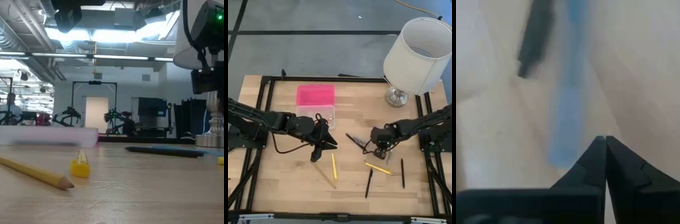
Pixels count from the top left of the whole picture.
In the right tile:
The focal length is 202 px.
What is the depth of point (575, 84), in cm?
12.1
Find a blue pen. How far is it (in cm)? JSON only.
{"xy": [569, 81], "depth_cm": 12.1}
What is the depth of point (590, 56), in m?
0.118
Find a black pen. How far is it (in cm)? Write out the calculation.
Location: (536, 36)
Edges: (523, 35), (547, 41)
Span in pixels = sqrt((547 - 523)**2 + (41 - 35)**2) = 25 px
Real span ~ 1.5 cm
Depth = focal length * real span / span in pixels = 202 * 1.5 / 25 = 12.1 cm
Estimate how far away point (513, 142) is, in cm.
12.9
